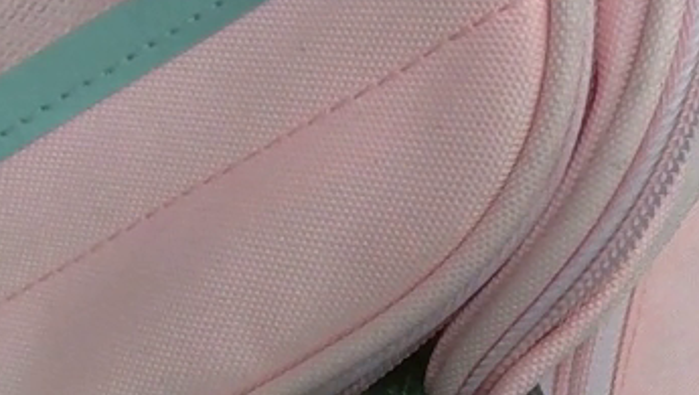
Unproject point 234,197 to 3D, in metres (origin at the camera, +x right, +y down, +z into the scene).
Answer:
(-0.015, 0.000, 0.124)

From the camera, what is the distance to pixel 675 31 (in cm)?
10.4

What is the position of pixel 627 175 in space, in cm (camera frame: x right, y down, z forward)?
(3.5, -0.3, 10.6)

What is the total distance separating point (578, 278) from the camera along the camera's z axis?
108 mm

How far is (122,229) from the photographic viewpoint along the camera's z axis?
0.130 m

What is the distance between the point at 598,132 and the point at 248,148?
0.047m

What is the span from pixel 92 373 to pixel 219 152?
0.036 m

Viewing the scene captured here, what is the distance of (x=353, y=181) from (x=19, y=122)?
49 mm

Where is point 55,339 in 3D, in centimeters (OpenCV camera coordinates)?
(-4.1, 2.0, 13.4)

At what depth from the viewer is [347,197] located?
11.7 centimetres

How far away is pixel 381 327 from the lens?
0.114 metres

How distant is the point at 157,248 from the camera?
128 mm

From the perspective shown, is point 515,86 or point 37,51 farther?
point 37,51

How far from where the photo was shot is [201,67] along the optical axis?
124 mm

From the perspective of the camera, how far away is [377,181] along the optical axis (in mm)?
115

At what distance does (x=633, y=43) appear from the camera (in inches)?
4.20

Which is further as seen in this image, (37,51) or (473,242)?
(37,51)

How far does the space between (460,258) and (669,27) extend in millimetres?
39
